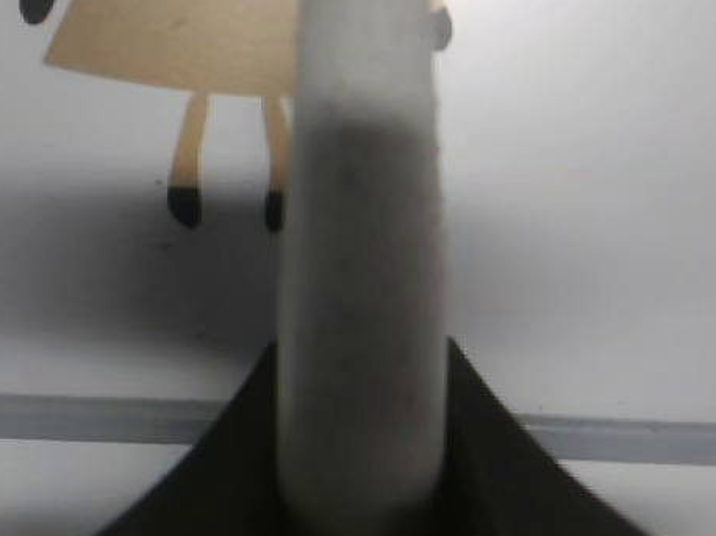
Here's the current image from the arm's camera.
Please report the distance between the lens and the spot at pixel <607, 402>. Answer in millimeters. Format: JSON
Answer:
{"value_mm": 136}
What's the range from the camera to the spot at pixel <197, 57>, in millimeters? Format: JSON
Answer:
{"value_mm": 124}
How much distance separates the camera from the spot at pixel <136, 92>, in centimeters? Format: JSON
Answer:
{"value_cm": 12.5}
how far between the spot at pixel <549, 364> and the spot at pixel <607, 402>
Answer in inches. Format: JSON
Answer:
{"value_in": 0.5}
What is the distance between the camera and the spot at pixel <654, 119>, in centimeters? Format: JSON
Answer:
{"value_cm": 12.4}
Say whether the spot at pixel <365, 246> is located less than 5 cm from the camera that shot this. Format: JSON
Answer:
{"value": false}
